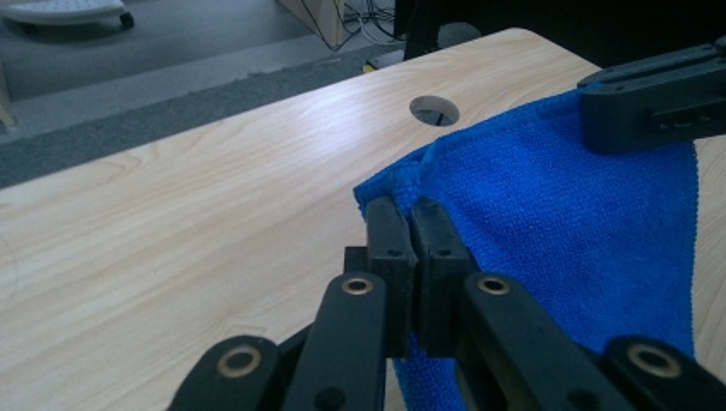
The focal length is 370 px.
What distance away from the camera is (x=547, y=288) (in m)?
0.132

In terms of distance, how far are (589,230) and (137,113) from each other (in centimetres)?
132.9

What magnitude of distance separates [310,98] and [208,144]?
107mm

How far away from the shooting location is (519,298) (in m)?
0.066

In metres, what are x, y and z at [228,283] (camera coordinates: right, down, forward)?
(-0.082, 0.047, 0.226)

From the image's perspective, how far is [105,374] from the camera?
18.8 centimetres

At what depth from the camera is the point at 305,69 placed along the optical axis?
1404 mm

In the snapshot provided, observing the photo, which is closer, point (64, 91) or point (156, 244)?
point (156, 244)

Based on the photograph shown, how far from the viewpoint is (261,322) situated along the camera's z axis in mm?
212

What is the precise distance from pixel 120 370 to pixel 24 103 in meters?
1.390

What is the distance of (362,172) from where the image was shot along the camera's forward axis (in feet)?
0.977

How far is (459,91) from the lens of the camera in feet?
1.270

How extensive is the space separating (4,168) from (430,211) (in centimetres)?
131.0

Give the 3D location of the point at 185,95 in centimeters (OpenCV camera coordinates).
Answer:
(-59.5, -37.1, 123.7)

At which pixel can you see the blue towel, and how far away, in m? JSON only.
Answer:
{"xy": [555, 213], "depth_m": 0.128}

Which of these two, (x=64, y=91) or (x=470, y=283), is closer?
(x=470, y=283)

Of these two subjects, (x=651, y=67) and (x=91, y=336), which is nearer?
(x=651, y=67)

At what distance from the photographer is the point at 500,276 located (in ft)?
0.238
